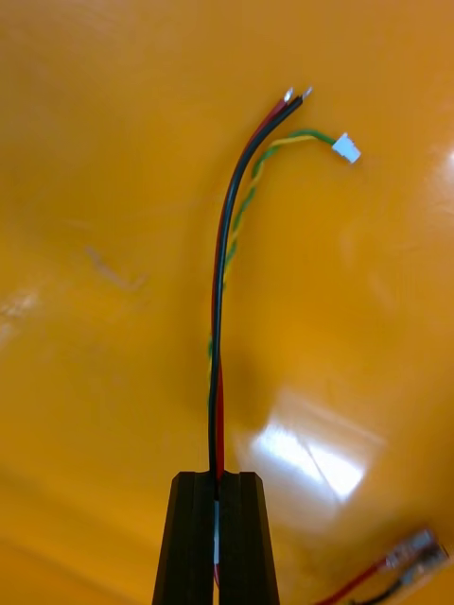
Looking through the camera, the spot at (123, 194) is about 9.6 cm away.
The distance between the lens and the spot at (368, 426) is 11.1 cm.
In camera coordinates, the small white plug near (347, 147) has a depth of 8.4 cm.
Measured from the camera, the spot at (423, 118) is 7.9 cm away.
The depth of the spot at (380, 279) is 9.4 cm.
Looking through the camera, the spot at (392, 373) is about 10.3 cm away.
